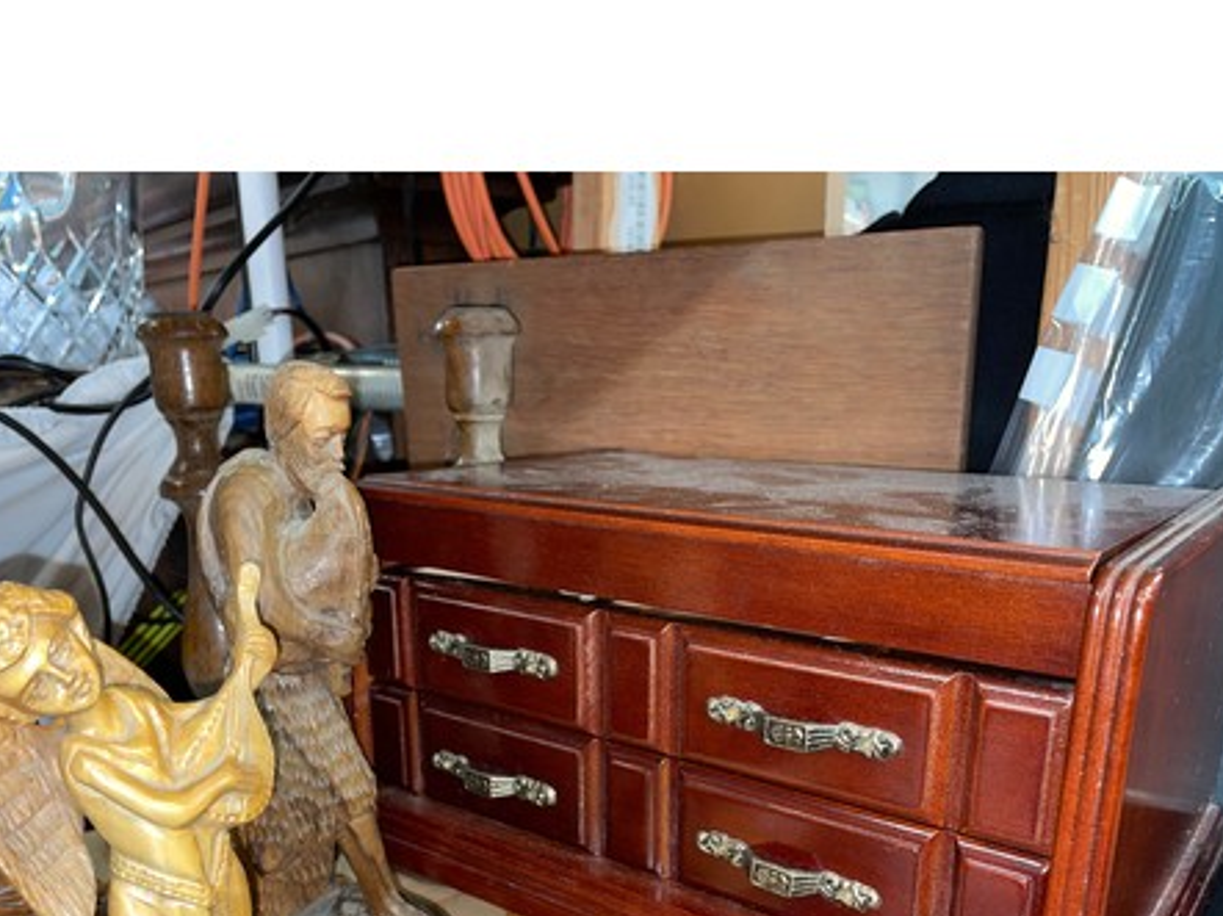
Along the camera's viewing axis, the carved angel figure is 60 cm out.
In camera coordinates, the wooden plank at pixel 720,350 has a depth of 90 cm.
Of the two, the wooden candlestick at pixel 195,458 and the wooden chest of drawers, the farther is the wooden candlestick.
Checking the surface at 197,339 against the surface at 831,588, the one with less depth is the surface at 831,588.
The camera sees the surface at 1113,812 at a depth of 64 cm.
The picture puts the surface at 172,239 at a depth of 129 cm.
